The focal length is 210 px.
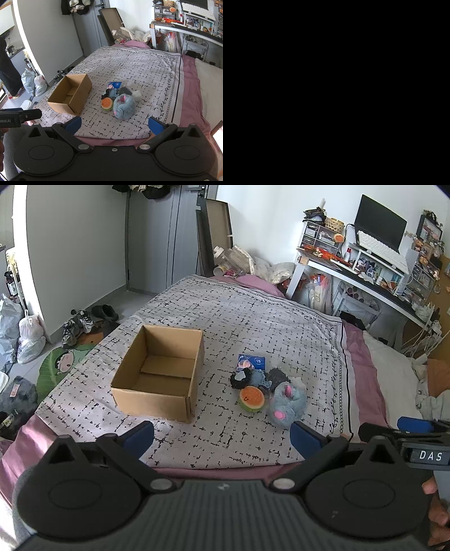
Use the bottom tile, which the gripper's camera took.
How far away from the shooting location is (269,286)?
0.98 meters

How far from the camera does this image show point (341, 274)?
758 millimetres

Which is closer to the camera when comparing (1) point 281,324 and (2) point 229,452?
(2) point 229,452

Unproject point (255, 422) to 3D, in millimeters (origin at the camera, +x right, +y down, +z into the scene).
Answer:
(70, 104, 430)

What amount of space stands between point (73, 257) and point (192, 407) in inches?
56.23

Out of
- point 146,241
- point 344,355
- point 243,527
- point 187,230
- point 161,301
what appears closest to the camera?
point 243,527

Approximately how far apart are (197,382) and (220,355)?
5.19 inches

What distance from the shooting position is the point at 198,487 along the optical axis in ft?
0.19

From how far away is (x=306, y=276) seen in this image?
1.16 meters

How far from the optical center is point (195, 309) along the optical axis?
0.73m

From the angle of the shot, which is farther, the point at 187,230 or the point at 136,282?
the point at 136,282

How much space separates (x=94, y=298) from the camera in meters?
1.39

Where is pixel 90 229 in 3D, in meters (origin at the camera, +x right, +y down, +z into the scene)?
(-0.940, -1.023, 0.995)

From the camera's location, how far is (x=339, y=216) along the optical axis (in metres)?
0.84

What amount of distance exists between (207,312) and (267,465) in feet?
1.80

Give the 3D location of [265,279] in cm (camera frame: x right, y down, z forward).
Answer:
(22.9, -50.3, 103.9)

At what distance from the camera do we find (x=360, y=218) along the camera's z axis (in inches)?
30.61

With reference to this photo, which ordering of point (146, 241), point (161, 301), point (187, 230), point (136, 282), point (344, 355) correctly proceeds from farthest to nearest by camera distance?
point (136, 282), point (146, 241), point (187, 230), point (161, 301), point (344, 355)

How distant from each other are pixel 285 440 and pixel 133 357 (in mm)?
373

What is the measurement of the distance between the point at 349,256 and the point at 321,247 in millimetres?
196

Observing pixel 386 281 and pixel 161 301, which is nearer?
pixel 161 301

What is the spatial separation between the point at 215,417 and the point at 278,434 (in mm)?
135

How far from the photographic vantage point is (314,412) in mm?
472
